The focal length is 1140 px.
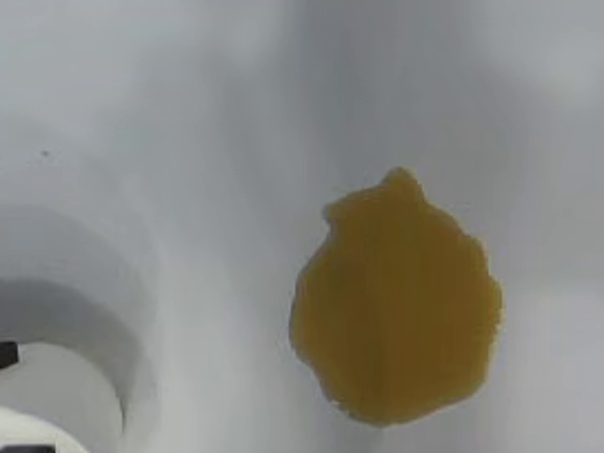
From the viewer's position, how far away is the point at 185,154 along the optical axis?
35.3 cm

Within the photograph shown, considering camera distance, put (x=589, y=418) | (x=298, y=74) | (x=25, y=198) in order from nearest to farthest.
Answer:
(x=589, y=418) → (x=298, y=74) → (x=25, y=198)

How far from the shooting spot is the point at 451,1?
0.309 meters

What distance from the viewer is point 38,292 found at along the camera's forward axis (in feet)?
1.251

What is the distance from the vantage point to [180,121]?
1.162 feet

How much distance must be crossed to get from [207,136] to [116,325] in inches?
2.64

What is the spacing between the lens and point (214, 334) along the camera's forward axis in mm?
348

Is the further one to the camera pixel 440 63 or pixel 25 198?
pixel 25 198

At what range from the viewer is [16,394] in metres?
0.317

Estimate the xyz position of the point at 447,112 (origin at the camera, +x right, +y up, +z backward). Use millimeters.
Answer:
(40, 31, -310)

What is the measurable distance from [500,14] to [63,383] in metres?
0.160

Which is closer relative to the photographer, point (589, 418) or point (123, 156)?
point (589, 418)

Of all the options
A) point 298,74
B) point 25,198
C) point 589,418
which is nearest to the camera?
point 589,418

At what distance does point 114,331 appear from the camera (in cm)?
36.6

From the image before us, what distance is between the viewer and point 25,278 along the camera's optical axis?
1.260ft

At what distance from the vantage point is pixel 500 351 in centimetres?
30.1

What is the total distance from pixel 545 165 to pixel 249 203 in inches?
3.63

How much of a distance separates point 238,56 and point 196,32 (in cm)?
1.7

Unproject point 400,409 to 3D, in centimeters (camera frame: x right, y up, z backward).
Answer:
(2.7, -5.1, -31.5)

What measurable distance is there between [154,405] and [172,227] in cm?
5.5

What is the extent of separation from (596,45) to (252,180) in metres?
0.110

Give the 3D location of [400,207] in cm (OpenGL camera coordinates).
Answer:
(2.7, 0.5, -31.6)
